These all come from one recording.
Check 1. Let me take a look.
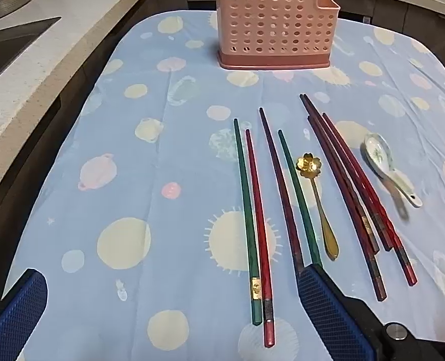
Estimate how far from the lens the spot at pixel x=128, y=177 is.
Approx. 31.7 centimetres.
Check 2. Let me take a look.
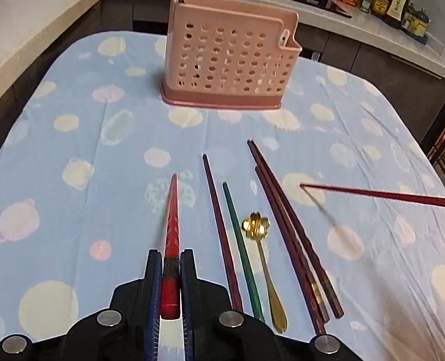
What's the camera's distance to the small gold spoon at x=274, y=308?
Approx. 25.1 centimetres.
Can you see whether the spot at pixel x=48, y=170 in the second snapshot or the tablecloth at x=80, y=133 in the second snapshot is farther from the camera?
The tablecloth at x=80, y=133 in the second snapshot.
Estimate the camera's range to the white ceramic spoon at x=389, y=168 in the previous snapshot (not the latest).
Approx. 33.0 centimetres.
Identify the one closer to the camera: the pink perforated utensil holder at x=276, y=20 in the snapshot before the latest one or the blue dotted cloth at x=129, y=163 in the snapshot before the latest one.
The blue dotted cloth.
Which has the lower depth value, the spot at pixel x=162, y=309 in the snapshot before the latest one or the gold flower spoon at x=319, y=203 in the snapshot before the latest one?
The spot at pixel x=162, y=309 in the snapshot before the latest one.
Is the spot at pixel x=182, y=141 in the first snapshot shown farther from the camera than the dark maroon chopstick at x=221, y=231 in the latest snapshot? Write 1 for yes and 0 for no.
1
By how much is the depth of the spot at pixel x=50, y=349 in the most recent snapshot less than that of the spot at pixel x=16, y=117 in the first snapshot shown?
23.8 centimetres.
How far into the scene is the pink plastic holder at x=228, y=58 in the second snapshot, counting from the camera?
Approx. 37.9 centimetres.
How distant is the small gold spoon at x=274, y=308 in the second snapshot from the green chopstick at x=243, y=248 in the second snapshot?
Approx. 6.3 centimetres.
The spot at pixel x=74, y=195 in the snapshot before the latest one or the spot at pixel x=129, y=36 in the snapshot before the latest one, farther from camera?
The spot at pixel x=129, y=36 in the snapshot before the latest one.
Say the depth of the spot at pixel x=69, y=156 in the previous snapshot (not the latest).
Approx. 33.3 centimetres.
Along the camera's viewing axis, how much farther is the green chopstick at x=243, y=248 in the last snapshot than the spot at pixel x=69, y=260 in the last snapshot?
Approx. 4.9 centimetres.
